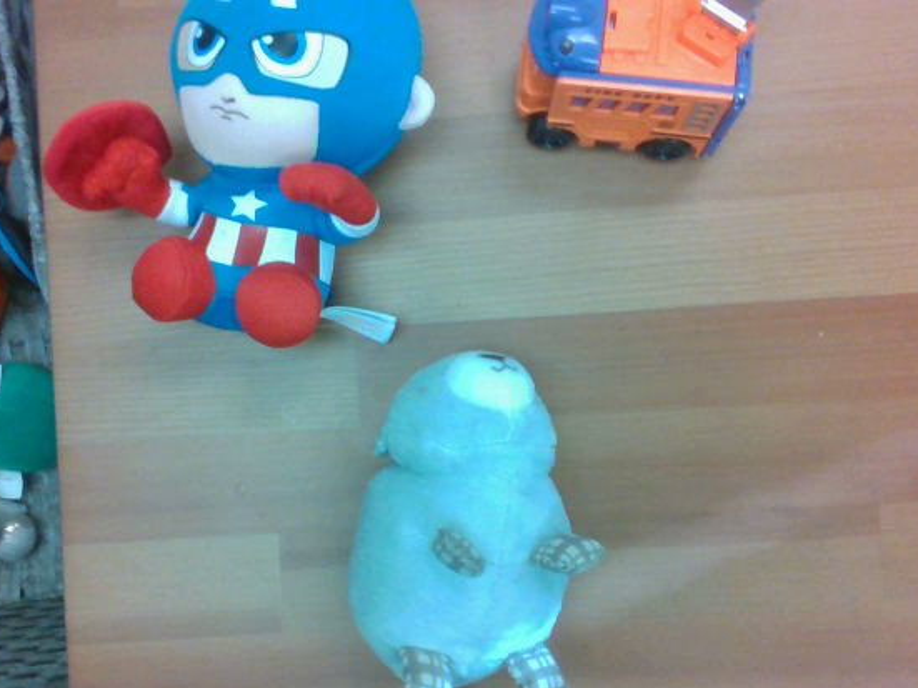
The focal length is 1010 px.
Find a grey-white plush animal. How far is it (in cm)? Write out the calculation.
Pixel: (462, 532)
Edge pixels: (349, 588), (562, 503)
Size in the image = √((562 − 349)² + (588 − 503)²) = 229 px
True size ≈ 9.1 cm
Distance from the camera = focal length × true size / size in the image = 1010 × 9.1 / 229 = 40.1 cm
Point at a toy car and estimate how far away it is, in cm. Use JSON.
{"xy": [638, 75], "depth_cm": 38.8}
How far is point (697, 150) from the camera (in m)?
0.433
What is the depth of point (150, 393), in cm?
44.9
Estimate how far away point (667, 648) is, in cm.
42.8
